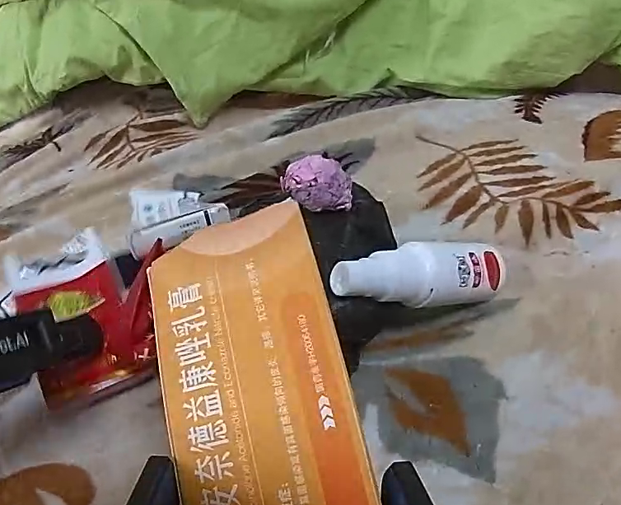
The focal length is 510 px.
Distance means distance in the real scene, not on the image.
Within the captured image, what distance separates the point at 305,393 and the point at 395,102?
16.50 inches

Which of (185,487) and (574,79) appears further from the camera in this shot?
(574,79)

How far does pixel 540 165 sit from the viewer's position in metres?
0.356

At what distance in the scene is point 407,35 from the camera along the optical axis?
50.0cm

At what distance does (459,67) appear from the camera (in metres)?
0.482

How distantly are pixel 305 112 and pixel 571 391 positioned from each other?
36.3 centimetres

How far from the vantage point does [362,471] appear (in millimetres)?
98

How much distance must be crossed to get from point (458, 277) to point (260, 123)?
299 millimetres

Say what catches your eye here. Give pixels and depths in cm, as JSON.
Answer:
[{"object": "white spray bottle", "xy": [417, 275], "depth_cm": 21.2}, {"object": "orange ointment box", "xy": [271, 411], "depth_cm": 10.8}, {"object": "bag", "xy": [360, 228], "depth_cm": 22.8}]

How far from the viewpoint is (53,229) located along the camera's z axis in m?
0.366

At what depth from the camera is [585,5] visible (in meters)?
0.427

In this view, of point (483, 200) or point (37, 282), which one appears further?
point (483, 200)

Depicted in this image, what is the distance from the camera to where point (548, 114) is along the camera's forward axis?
0.438 m

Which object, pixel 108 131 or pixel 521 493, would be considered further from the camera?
pixel 108 131

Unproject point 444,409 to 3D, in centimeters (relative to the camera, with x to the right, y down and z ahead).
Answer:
(5.7, 6.5, 20.1)

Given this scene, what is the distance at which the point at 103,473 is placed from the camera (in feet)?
0.629

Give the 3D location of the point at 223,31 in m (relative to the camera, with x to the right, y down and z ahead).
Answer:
(-0.082, -0.224, 0.470)

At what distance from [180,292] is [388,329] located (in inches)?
5.48
